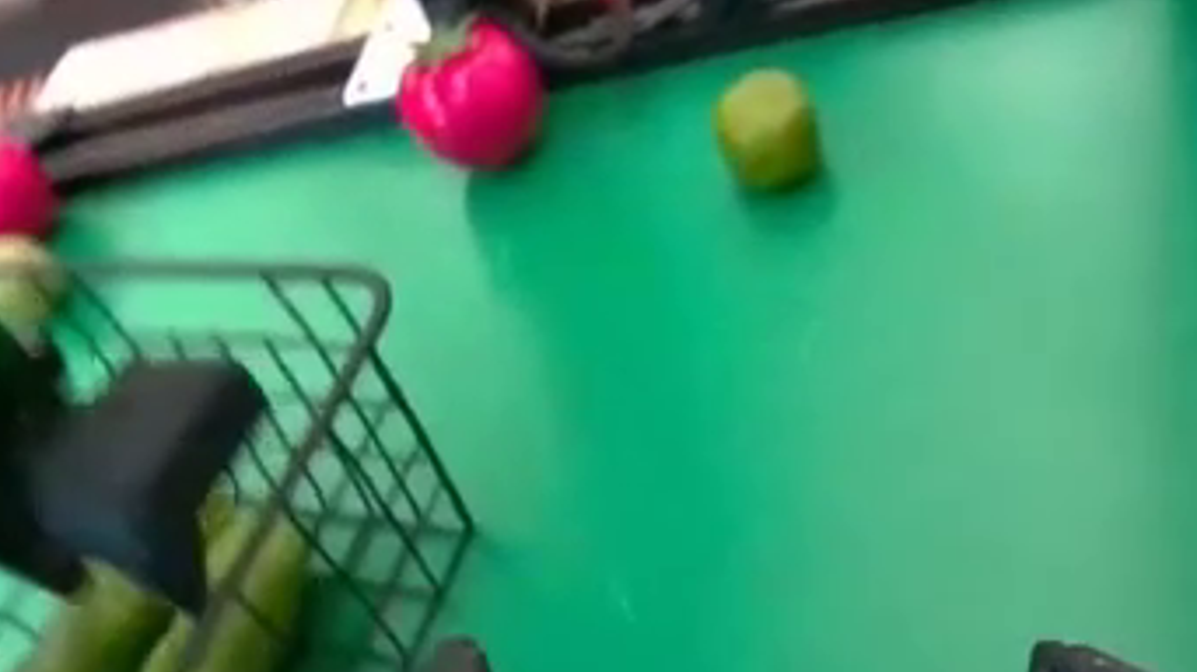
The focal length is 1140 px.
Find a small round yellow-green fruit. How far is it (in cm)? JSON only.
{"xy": [768, 124], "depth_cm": 47.9}
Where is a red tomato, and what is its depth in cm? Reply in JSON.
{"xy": [470, 89], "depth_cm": 54.9}
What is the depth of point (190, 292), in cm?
60.7
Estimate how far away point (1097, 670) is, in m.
0.096
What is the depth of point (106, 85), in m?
0.773
